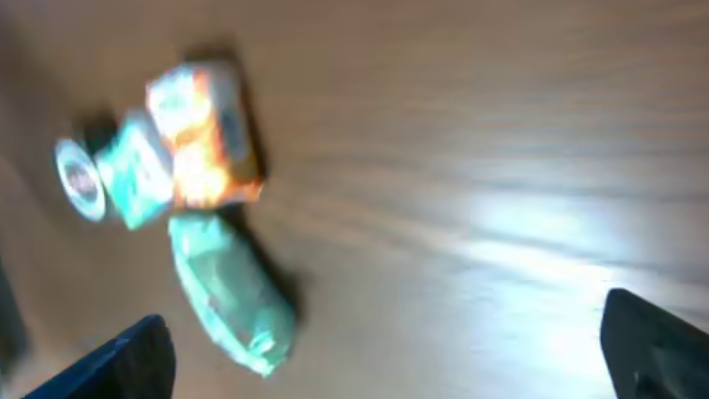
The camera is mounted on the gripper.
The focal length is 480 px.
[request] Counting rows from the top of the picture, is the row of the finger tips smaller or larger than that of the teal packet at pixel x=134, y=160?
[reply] larger
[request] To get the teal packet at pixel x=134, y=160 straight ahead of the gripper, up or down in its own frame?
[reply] down
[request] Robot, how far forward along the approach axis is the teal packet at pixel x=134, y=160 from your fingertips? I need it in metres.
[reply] 0.203 m
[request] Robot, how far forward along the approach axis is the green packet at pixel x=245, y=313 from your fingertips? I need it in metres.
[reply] 0.161 m
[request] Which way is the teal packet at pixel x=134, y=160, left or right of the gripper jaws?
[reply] left
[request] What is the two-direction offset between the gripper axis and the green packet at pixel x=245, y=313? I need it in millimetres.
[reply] left 81 mm; down 136 mm
